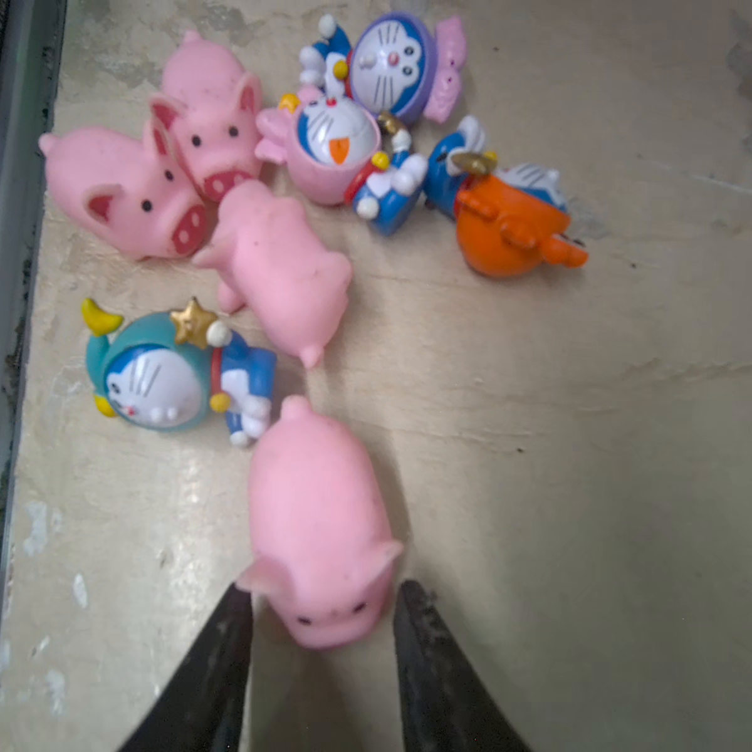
Prompt: Sliding the blue figurine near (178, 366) straight sideways out of the frame, which way is the shorter trip, right or left?
Response: left

Prompt: Suppose the wrist-camera picture is spun 180 degrees. Of the blue figurine or the shiny pink plastic pig near (324, 546), which ends up closer to the image's top?
Response: the shiny pink plastic pig

Prompt: If a vertical line swept across the image from right to left, which would it hit last: the glossy pink pig near (120, 186) or the shiny pink plastic pig near (324, 546)?
Response: the glossy pink pig

Prompt: After a quarter turn counterclockwise, is the shiny pink plastic pig near (324, 546) below or above the glossy pink pig near (120, 186)?
Response: above

